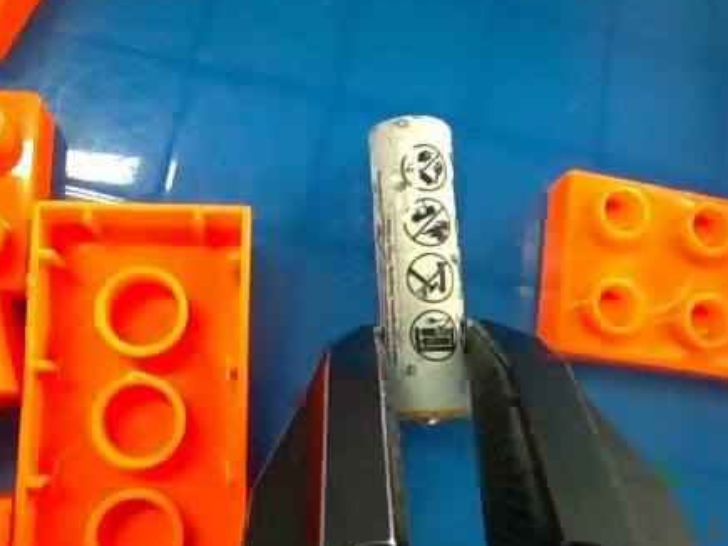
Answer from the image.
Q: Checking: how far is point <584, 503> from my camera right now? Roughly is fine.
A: ~0.06m
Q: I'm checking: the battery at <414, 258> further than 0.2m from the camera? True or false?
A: false
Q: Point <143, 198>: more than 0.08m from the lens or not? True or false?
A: true
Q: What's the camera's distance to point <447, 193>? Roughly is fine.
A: ~0.11m
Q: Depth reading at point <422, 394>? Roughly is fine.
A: ~0.10m
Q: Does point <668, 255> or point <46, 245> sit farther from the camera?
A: point <668, 255>
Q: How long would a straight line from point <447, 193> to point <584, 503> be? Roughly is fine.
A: ~0.06m
